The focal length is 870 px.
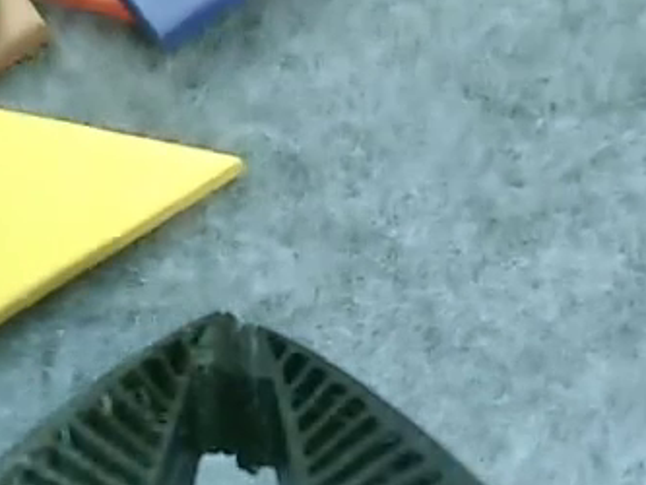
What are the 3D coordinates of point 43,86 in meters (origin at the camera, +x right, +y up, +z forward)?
(-0.068, 0.038, 0.208)

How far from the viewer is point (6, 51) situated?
0.202 meters

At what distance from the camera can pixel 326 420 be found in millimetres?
106

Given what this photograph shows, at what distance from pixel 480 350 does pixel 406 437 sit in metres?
0.098

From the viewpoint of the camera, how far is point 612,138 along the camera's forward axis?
0.681 ft

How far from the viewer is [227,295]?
0.653 ft

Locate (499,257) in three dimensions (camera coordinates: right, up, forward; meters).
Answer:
(0.040, -0.003, 0.202)

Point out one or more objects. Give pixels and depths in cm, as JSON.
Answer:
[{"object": "yellow triangle", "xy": [16, 212], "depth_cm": 19.0}]

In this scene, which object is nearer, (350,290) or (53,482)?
(53,482)

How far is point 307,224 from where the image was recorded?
20.3 centimetres

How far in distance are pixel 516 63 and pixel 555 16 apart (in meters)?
0.016

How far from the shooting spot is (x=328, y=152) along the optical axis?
0.677ft

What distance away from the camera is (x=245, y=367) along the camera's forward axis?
116 mm

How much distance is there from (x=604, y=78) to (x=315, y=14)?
0.072m

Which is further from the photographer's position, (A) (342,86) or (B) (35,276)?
(A) (342,86)

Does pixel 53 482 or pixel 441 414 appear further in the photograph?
pixel 441 414

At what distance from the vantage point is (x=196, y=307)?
7.81 inches

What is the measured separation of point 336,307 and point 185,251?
0.037 m
